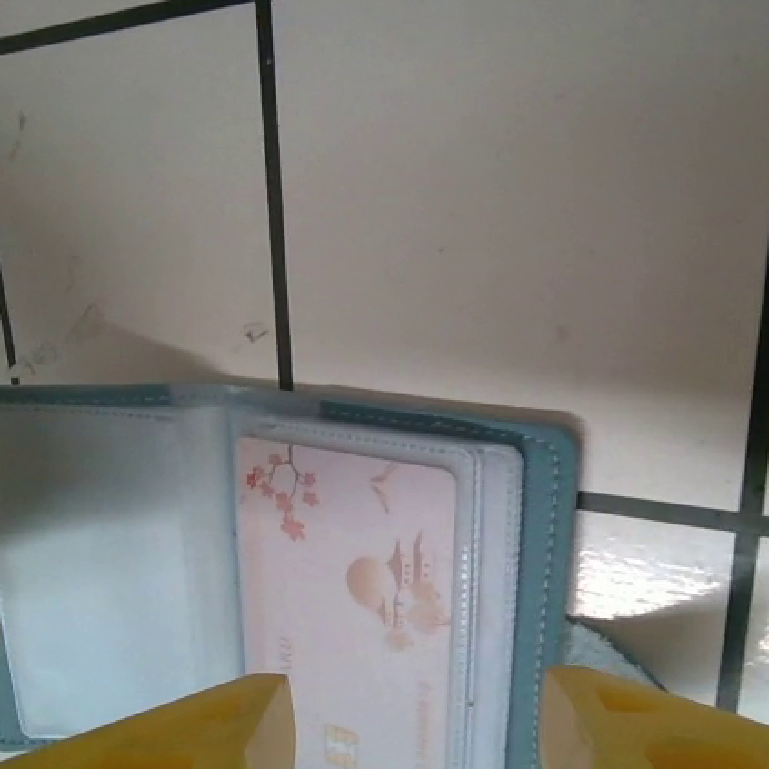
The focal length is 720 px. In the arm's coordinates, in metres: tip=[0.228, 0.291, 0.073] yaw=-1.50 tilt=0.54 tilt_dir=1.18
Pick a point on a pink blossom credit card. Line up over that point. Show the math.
Pink blossom credit card: pixel (346, 535)
Spot straight below the gripper: (551, 556)
Error right in the picture ≈ -0.044 m
Error up in the picture ≈ -0.001 m
Picture right, in the arm's axes = (cos(yaw), sin(yaw)) = (cos(-1.50), sin(-1.50)) = (0.071, -0.997)
Picture up, in the arm's axes = (-sin(yaw), cos(yaw)) = (0.997, 0.071)
Move = error right × picture right + error up × picture up = -0.044 × (0.071, -0.997) + (-0.001) × (0.997, 0.071) = (-0.004, 0.044) m
New position = tip + move = (0.228, 0.291) + (-0.004, 0.044) = (0.224, 0.335) m
Length of the move = √((-0.004)² + 0.044²) = 0.044 m
Already lined up (within 0.02 m)? 0.044 ≥ 0.02, so no
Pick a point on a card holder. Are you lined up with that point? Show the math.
Card holder: pixel (91, 500)
Spot straight below the gripper: (551, 556)
Error right in the picture ≈ -0.109 m
Error up in the picture ≈ 0.003 m
Picture right, in the arm's axes = (cos(yaw), sin(yaw)) = (cos(-1.50), sin(-1.50)) = (0.071, -0.997)
Picture up, in the arm's axes = (-sin(yaw), cos(yaw)) = (0.997, 0.071)
Move = error right × picture right + error up × picture up = -0.109 × (0.071, -0.997) + 0.003 × (0.997, 0.071) = (-0.005, 0.109) m
New position = tip + move = (0.228, 0.291) + (-0.005, 0.109) = (0.223, 0.400) m
Length of the move = √((-0.005)² + 0.109²) = 0.109 m
Lined up (within 0.02 m)? 0.109 ≥ 0.02, so no
